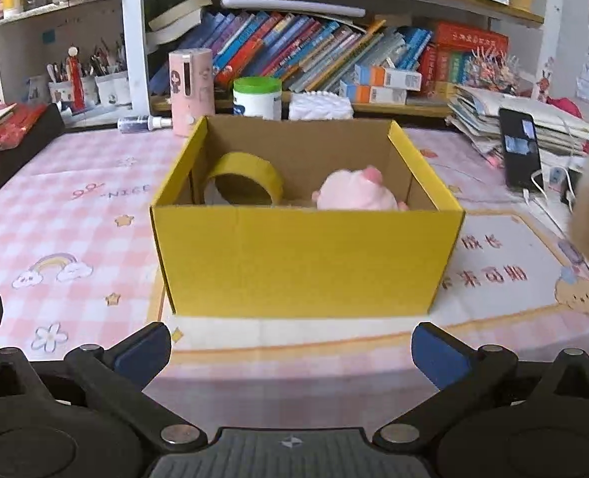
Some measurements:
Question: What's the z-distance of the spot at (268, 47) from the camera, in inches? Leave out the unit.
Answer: 29.0

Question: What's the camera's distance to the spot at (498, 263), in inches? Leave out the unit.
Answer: 16.0

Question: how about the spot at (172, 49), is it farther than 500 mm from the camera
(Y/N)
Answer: Y.

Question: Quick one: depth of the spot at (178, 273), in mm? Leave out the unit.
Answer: 294

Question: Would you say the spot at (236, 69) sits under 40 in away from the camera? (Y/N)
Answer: Y.

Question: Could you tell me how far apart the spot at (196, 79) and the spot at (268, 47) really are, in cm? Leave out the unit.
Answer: 21.6

